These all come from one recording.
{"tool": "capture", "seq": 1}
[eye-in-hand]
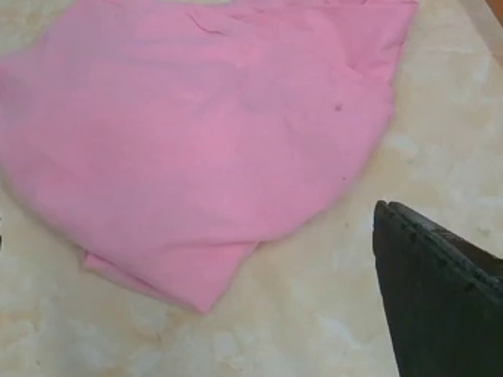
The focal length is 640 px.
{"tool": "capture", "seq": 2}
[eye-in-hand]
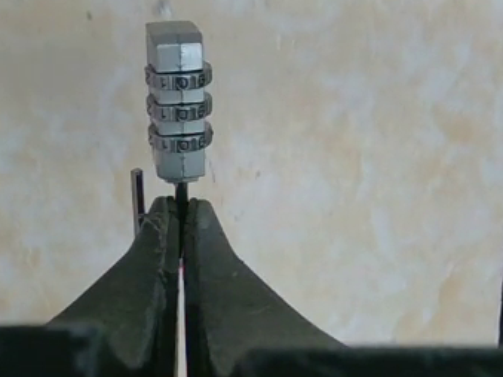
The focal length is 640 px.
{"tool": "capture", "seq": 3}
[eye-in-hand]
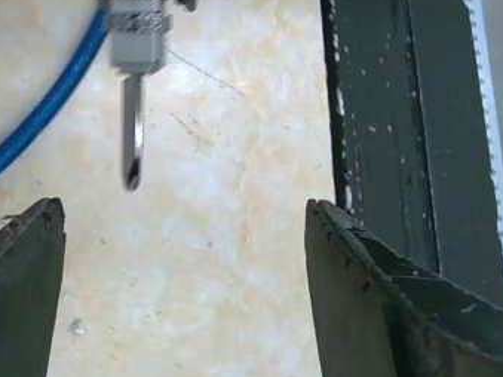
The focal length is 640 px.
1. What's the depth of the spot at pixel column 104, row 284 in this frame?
14 in
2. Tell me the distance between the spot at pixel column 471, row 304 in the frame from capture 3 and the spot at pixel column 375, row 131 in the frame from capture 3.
14 in
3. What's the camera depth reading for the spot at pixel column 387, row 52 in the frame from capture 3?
18 in
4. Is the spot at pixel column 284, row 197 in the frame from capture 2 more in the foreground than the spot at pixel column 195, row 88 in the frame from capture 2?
No
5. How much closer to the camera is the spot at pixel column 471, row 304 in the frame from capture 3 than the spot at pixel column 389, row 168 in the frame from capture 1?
14 in
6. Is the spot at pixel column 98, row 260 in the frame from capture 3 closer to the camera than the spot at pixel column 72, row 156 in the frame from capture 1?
Yes
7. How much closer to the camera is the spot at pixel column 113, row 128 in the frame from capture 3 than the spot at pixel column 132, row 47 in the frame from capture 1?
4 in
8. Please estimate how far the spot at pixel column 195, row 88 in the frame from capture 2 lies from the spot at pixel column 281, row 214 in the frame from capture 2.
7 in
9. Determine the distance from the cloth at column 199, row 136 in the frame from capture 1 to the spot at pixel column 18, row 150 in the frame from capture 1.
5 in
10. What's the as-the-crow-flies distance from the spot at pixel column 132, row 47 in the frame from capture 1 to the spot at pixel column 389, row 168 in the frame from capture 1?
8 in
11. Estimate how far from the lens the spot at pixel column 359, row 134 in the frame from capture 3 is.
17 in
